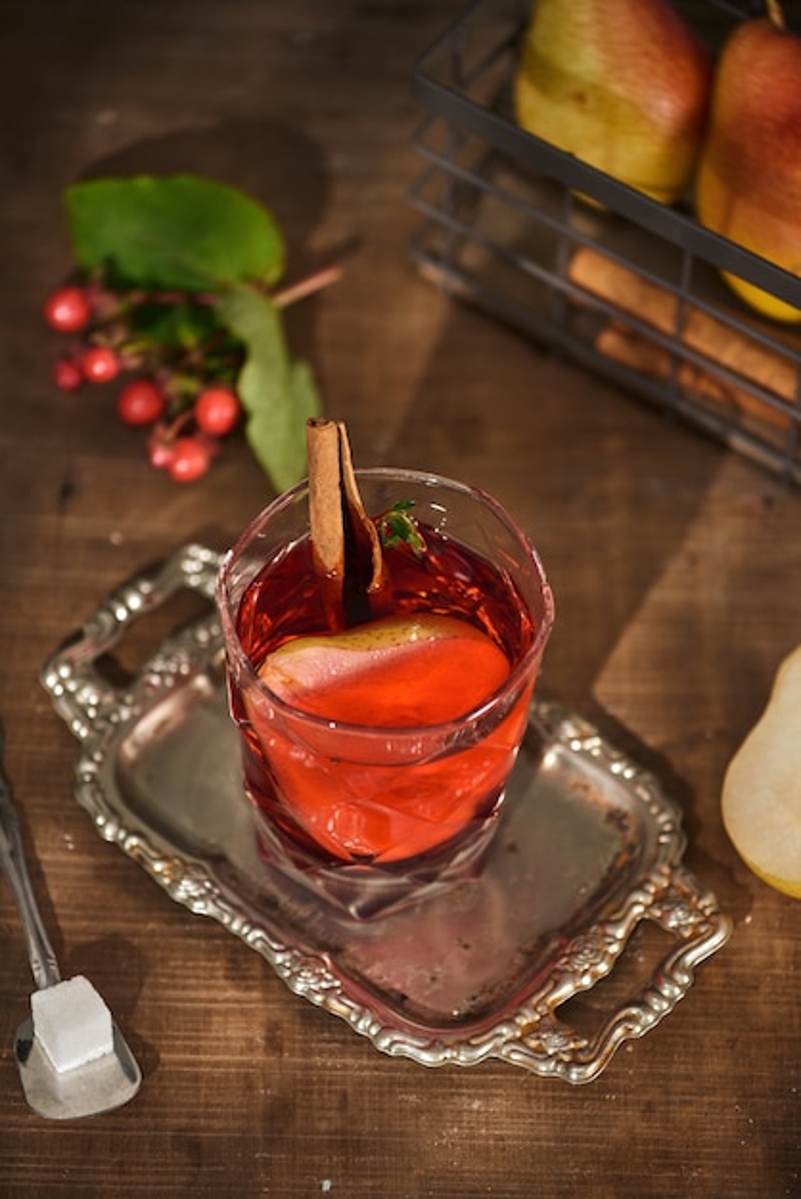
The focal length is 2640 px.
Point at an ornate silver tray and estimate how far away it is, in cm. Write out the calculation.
Position in the image: (422, 949)
Endpoints: (43, 678), (681, 995)
Apparent size = sqrt((681 - 43)^2 + (995 - 678)^2) = 712 px
True size ≈ 19.4 cm
Depth = focal length * true size / apparent size = 2640 * 19.4 / 712 = 71.9 cm
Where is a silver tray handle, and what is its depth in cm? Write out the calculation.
Position in the image: (598, 960)
Endpoints: (522, 1065), (713, 897)
Apparent size = sqrt((713 - 522)^2 + (1065 - 897)^2) = 254 px
True size ≈ 6.8 cm
Depth = focal length * true size / apparent size = 2640 * 6.8 / 254 = 70.7 cm
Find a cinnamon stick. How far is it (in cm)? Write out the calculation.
Position in the image: (340, 527)
Endpoints: (322, 418), (357, 623)
Apparent size = sqrt((357 - 322)^2 + (623 - 418)^2) = 208 px
True size ≈ 5.3 cm
Depth = focal length * true size / apparent size = 2640 * 5.3 / 208 = 67.3 cm
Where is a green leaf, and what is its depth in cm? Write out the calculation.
Position in the image: (173, 232)
Endpoints: (68, 219), (282, 248)
Apparent size = sqrt((282 - 68)^2 + (248 - 219)^2) = 216 px
True size ≈ 6.8 cm
Depth = focal length * true size / apparent size = 2640 * 6.8 / 216 = 83.1 cm
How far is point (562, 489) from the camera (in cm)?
80.2
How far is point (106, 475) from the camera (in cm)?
80.4
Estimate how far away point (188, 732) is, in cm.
74.7
